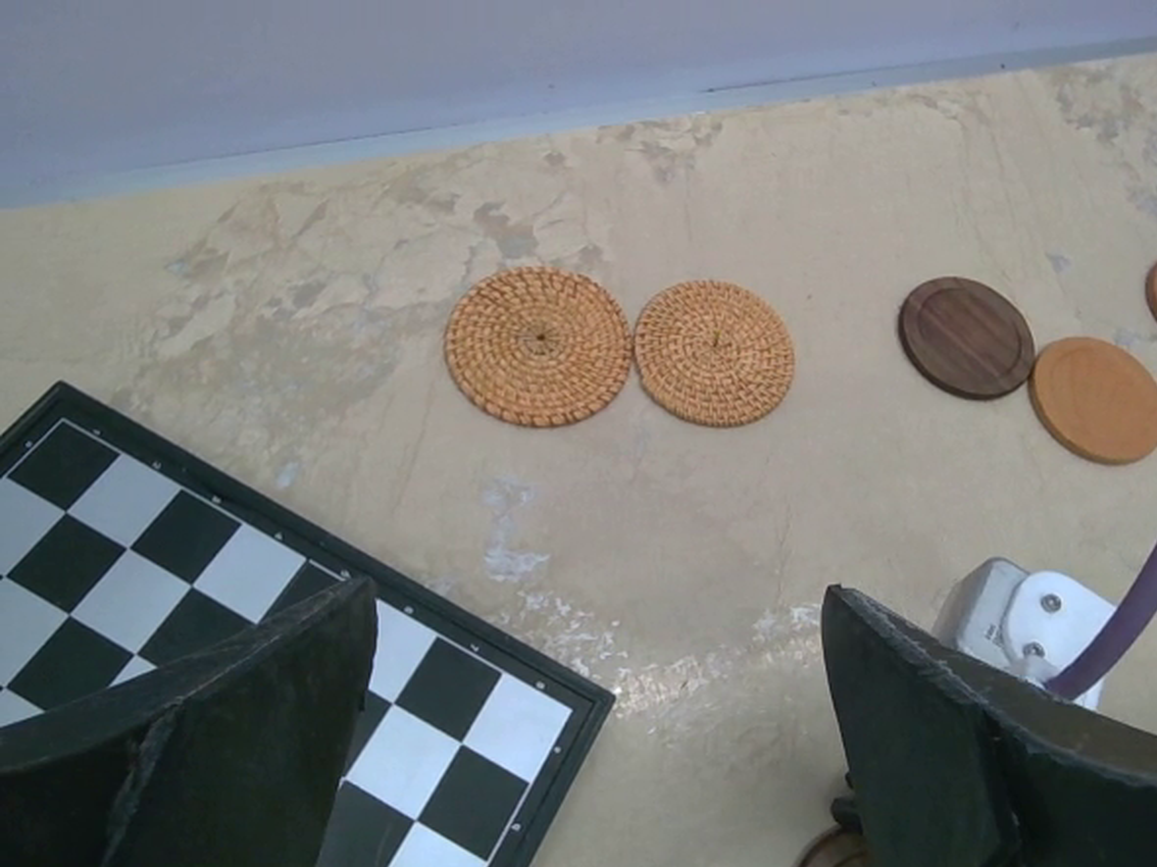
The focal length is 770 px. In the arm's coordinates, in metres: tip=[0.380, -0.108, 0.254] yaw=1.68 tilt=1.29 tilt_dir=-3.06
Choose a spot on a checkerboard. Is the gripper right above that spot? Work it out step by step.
Checkerboard: at (142, 558)
Going straight down, the gripper lands at: (564, 739)
Gap right in the picture ~ -0.197 m
Gap up in the picture ~ 0.075 m
Picture right, in the arm's axes = (cos(yaw), sin(yaw)) = (cos(1.68), sin(1.68)) = (-0.109, 0.994)
Picture up, in the arm's axes = (-sin(yaw), cos(yaw)) = (-0.994, -0.109)
Move = gap right * picture right + gap up * picture up = -0.197 * (-0.109, 0.994) + 0.075 * (-0.994, -0.109) = (-0.053, -0.204) m
Goal = tip + move = (0.380, -0.108) + (-0.053, -0.204) = (0.327, -0.312) m
Distance to move = sqrt((-0.053)**2 + (-0.204)**2) = 0.211 m
Lined up (within 0.02 m)? 0.211 >= 0.02, so no
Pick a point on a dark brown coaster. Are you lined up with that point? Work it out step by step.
Dark brown coaster: at (965, 334)
Going straight down, the gripper lands at: (564, 739)
Gap right in the picture ~ 0.245 m
Gap up in the picture ~ 0.249 m
Picture right, in the arm's axes = (cos(yaw), sin(yaw)) = (cos(1.68), sin(1.68)) = (-0.109, 0.994)
Picture up, in the arm's axes = (-sin(yaw), cos(yaw)) = (-0.994, -0.109)
Move = gap right * picture right + gap up * picture up = 0.245 * (-0.109, 0.994) + 0.249 * (-0.994, -0.109) = (-0.274, 0.216) m
Goal = tip + move = (0.380, -0.108) + (-0.274, 0.216) = (0.106, 0.108) m
Distance to move = sqrt((-0.274)**2 + 0.216**2) = 0.349 m
Lined up (within 0.02 m)? 0.349 >= 0.02, so no
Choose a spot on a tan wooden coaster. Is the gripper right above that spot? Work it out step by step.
Tan wooden coaster: at (538, 338)
Going straight down, the gripper lands at: (564, 739)
Gap right in the picture ~ -0.024 m
Gap up in the picture ~ 0.221 m
Picture right, in the arm's axes = (cos(yaw), sin(yaw)) = (cos(1.68), sin(1.68)) = (-0.109, 0.994)
Picture up, in the arm's axes = (-sin(yaw), cos(yaw)) = (-0.994, -0.109)
Move = gap right * picture right + gap up * picture up = -0.024 * (-0.109, 0.994) + 0.221 * (-0.994, -0.109) = (-0.217, -0.048) m
Goal = tip + move = (0.380, -0.108) + (-0.217, -0.048) = (0.163, -0.156) m
Distance to move = sqrt((-0.217)**2 + (-0.048)**2) = 0.222 m
Lined up (within 0.02 m)? 0.222 >= 0.02, so no
